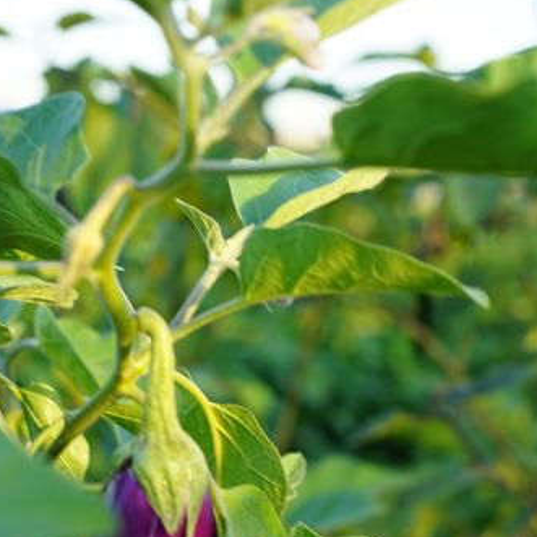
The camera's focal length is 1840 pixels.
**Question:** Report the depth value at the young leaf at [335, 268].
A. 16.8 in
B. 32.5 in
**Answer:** B.

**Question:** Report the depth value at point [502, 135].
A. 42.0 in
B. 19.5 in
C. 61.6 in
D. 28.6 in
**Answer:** D.

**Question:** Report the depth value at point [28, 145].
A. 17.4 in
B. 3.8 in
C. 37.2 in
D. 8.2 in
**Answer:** C.

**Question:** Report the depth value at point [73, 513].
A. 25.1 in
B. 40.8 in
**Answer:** A.

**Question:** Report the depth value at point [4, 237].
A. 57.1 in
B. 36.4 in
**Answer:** B.

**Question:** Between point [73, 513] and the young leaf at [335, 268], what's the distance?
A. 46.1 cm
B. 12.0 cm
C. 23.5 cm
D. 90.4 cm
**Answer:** C.

